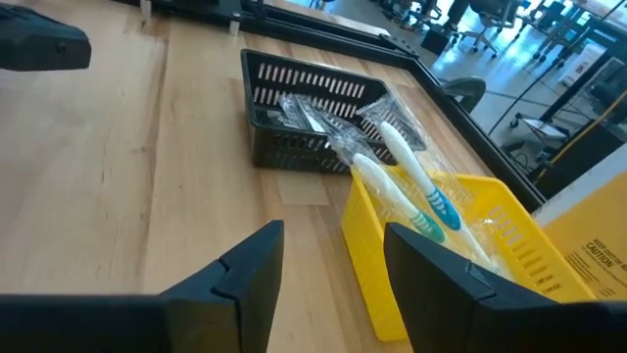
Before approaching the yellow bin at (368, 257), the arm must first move three centimetres right and six centimetres down.
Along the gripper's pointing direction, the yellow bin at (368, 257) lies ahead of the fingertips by seven centimetres.
